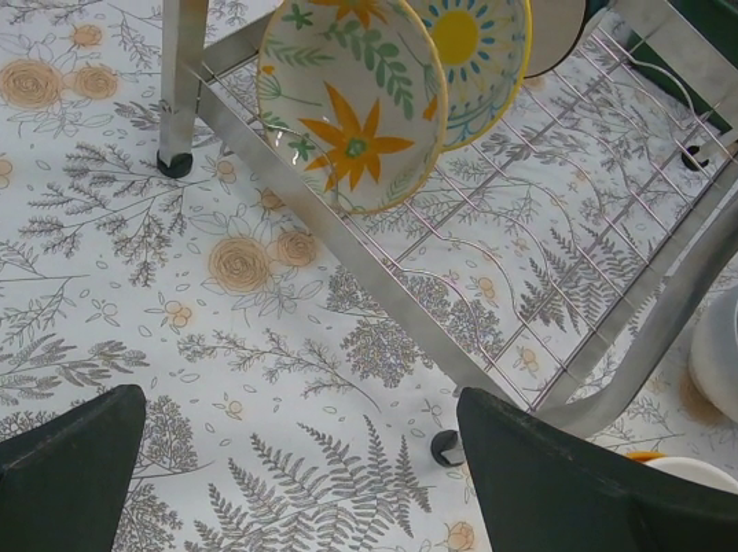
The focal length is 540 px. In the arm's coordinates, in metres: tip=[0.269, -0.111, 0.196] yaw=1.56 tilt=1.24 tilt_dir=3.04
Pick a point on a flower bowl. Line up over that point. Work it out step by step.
Flower bowl: pixel (351, 89)
Going straight down, the gripper lands at: (219, 466)
Error right in the image: about 0.056 m
Error up in the image: about 0.218 m
Image right, in the arm's axes = (cos(yaw), sin(yaw)) = (cos(1.56), sin(1.56)) = (0.011, 1.000)
Image up, in the arm's axes = (-sin(yaw), cos(yaw)) = (-1.000, 0.011)
Move = error right * image right + error up * image up = 0.056 * (0.011, 1.000) + 0.218 * (-1.000, 0.011) = (-0.217, 0.058) m
Target = tip + move = (0.269, -0.111) + (-0.217, 0.058) = (0.052, -0.053) m
Distance to move = sqrt((-0.217)^2 + 0.058^2) = 0.225 m
Lined up already (within 0.02 m)? 0.225 >= 0.02, so no
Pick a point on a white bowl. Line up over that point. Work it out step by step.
White bowl: pixel (723, 342)
Going straight down, the gripper lands at: (219, 466)
Error right in the image: about 0.325 m
Error up in the image: about 0.087 m
Image right, in the arm's axes = (cos(yaw), sin(yaw)) = (cos(1.56), sin(1.56)) = (0.011, 1.000)
Image up, in the arm's axes = (-sin(yaw), cos(yaw)) = (-1.000, 0.011)
Move = error right * image right + error up * image up = 0.325 * (0.011, 1.000) + 0.087 * (-1.000, 0.011) = (-0.083, 0.326) m
Target = tip + move = (0.269, -0.111) + (-0.083, 0.326) = (0.186, 0.215) m
Distance to move = sqrt((-0.083)^2 + 0.326^2) = 0.336 m
Lined up already (within 0.02 m)? 0.336 >= 0.02, so no
